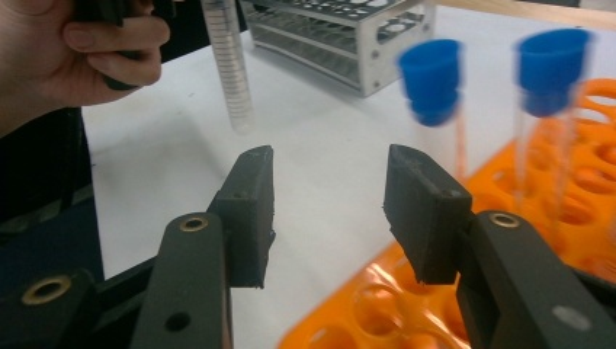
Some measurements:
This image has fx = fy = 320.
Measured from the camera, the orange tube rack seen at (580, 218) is 12.9 cm away.
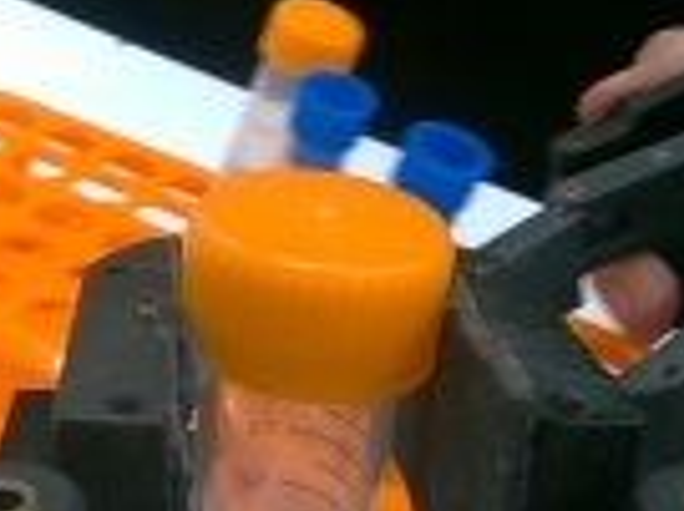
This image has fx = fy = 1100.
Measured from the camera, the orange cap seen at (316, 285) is 9.4 cm away.
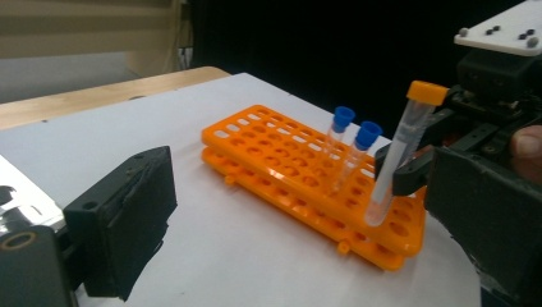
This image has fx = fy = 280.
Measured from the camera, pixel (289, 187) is 27.0 cm away.
